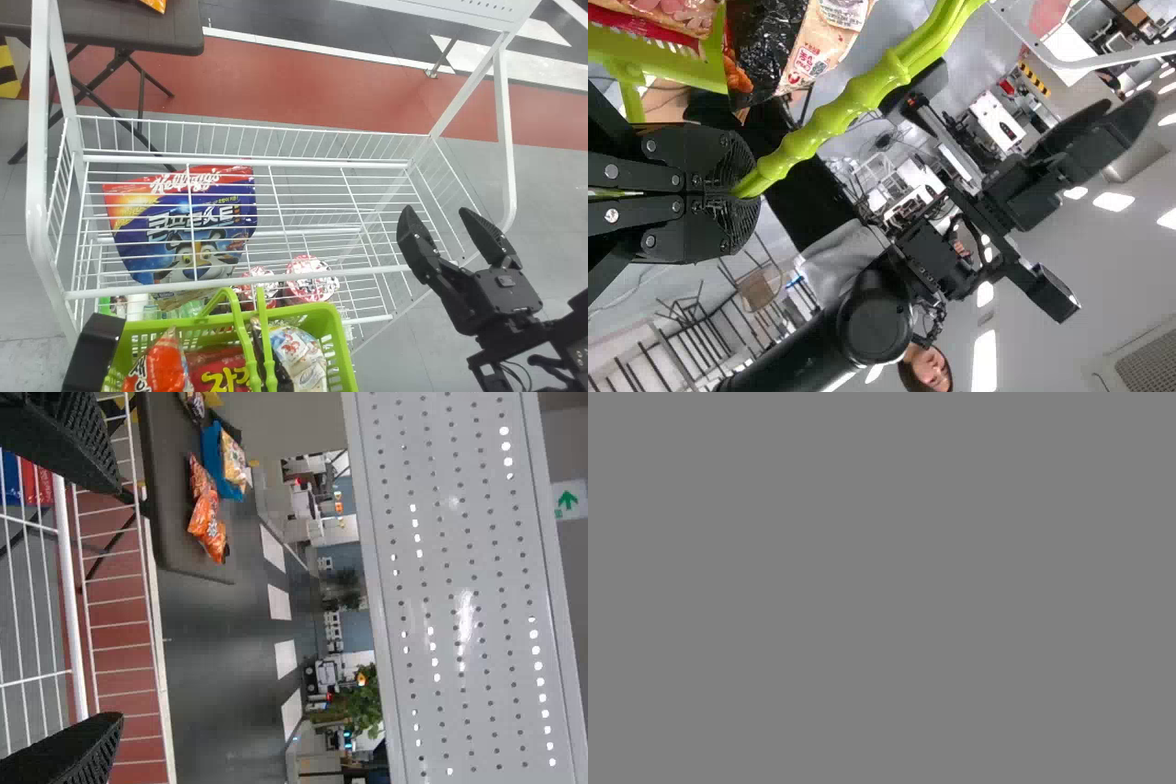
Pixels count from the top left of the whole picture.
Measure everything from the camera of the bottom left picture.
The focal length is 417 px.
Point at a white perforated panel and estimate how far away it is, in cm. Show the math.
Location: (465, 582)
Edge pixels: (370, 588), (561, 564)
Size in pixels = √((561 - 370)² + (588 - 564)²) = 193 px
Real size ≈ 18.7 cm
Depth = focal length × real size / size in pixels = 417 × 18.7 / 193 = 40.4 cm
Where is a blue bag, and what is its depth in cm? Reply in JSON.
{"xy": [227, 486], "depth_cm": 167.4}
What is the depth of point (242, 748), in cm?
407.7
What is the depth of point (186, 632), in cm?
322.3
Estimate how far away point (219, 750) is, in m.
3.514
